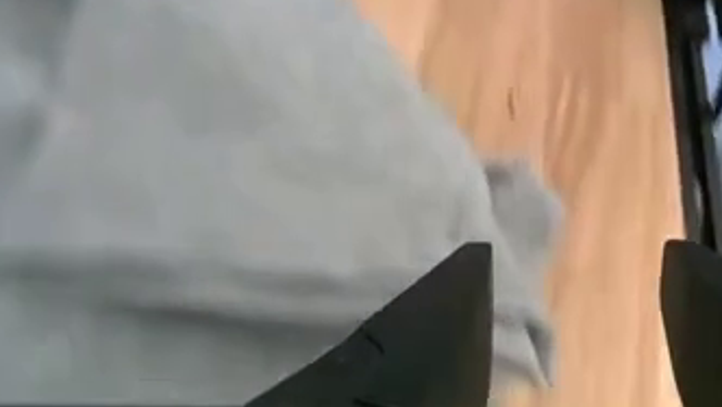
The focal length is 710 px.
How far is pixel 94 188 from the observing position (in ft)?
0.53

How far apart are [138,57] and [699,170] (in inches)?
7.21

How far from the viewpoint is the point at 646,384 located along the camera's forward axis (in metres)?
0.18

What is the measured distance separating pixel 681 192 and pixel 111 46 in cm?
17.5

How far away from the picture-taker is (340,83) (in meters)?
0.20

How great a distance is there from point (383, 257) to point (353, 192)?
1.9 cm

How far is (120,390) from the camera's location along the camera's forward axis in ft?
0.47

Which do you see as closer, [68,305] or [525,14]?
[68,305]

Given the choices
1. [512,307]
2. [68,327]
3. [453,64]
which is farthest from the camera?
[453,64]

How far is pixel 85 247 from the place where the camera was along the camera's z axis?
15.5 centimetres

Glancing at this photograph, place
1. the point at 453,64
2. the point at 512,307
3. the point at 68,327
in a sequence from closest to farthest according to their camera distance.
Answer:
1. the point at 68,327
2. the point at 512,307
3. the point at 453,64

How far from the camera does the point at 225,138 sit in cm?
17.7

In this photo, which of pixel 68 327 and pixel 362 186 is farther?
pixel 362 186

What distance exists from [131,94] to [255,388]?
0.244 feet

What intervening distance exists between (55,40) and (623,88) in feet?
0.58

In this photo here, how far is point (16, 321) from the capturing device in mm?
145

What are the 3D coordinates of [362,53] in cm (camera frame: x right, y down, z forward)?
(0.1, -4.4, 20.5)

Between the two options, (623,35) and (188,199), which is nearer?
(188,199)

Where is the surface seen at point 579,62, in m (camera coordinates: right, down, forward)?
(0.077, -0.050, 0.238)

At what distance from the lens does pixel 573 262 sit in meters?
0.19

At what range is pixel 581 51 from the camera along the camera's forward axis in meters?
0.24

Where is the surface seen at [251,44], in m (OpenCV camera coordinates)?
(-0.028, -0.043, 0.193)

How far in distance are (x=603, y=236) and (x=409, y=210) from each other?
0.06 metres
